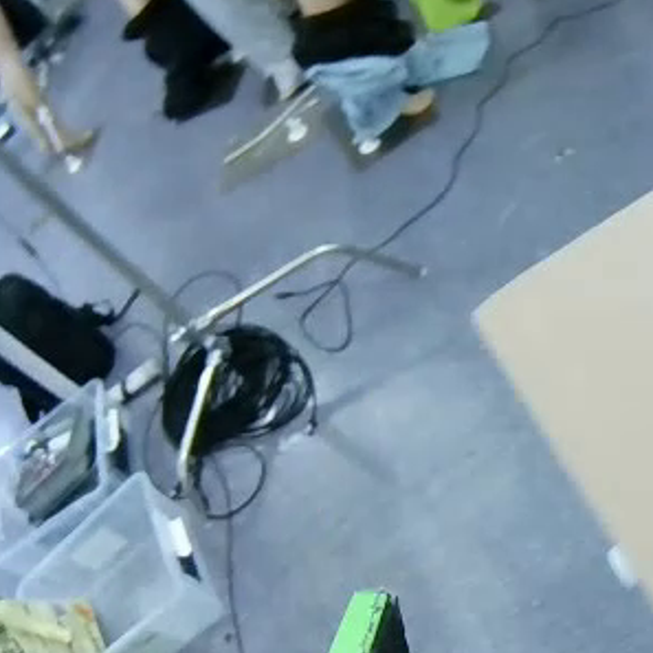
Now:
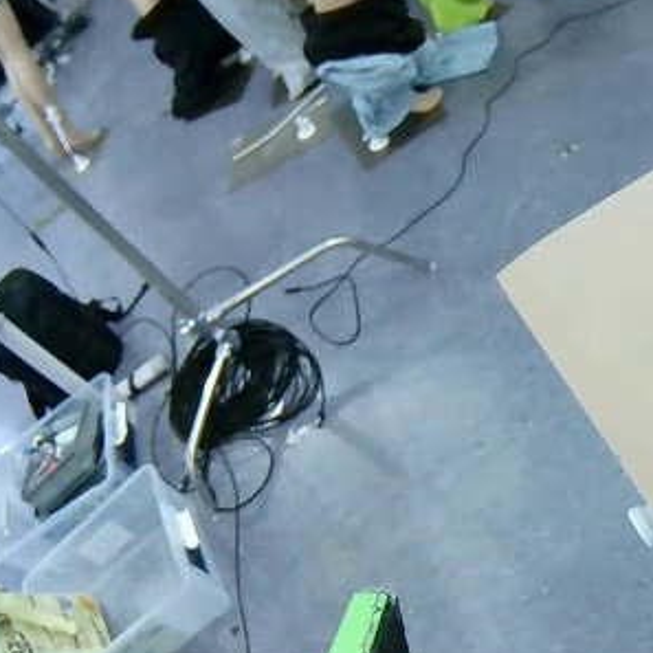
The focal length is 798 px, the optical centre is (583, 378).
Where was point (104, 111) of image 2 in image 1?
[97, 110]
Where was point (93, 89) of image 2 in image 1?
[86, 88]
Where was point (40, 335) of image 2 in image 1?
[32, 340]
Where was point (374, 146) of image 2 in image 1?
[365, 148]
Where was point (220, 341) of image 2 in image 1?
[211, 348]
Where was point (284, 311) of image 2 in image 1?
[276, 316]
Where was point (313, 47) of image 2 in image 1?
[302, 50]
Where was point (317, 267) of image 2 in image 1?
[308, 272]
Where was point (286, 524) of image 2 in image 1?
[278, 531]
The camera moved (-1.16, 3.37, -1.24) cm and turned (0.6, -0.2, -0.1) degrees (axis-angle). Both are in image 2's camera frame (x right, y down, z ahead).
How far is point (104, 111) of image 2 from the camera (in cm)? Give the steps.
Match in image 1: (97, 110)
Lens distortion: too large to triangulate
Depth by eye ≈ 309.2 cm
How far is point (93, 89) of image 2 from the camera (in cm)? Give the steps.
Match in image 1: (86, 88)
Lens distortion: too large to triangulate
Depth by eye ≈ 329.6 cm
